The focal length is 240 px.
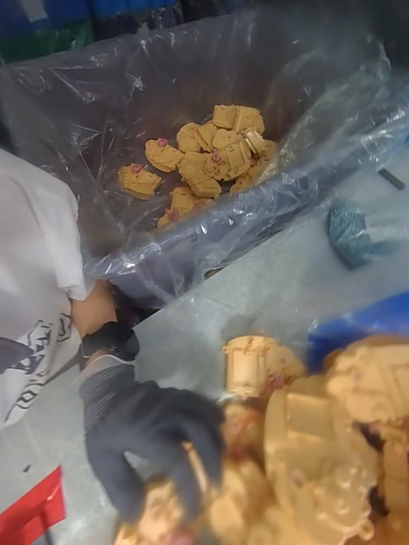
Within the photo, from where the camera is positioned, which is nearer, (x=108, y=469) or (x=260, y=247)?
(x=108, y=469)

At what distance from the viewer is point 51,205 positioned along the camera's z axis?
16.9 cm

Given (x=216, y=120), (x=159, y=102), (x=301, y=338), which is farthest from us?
(x=216, y=120)

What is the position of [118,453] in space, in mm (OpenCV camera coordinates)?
(-73, 150, 226)

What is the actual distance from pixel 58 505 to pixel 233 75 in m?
0.80

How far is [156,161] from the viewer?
21.52 inches

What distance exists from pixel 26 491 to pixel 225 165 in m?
0.57

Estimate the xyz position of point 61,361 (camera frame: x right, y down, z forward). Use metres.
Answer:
(-0.198, 0.118, 0.348)

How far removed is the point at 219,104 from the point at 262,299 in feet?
1.69

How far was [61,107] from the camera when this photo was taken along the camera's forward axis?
1.236ft

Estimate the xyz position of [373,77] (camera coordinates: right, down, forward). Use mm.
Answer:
(288, -336, 364)

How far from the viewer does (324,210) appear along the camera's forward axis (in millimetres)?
422

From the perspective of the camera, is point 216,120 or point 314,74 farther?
point 216,120

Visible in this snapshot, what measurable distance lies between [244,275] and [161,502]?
0.28 m

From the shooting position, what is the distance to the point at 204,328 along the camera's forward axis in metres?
0.35

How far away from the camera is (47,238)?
17.6cm

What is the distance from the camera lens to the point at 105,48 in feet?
1.24

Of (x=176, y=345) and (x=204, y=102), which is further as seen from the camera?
(x=204, y=102)

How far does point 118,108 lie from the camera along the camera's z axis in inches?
17.30

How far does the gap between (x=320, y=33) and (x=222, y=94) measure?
0.751 feet

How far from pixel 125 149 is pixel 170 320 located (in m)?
0.43

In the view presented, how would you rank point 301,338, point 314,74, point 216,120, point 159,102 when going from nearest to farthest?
point 301,338 < point 314,74 < point 159,102 < point 216,120

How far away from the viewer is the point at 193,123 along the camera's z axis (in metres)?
0.58
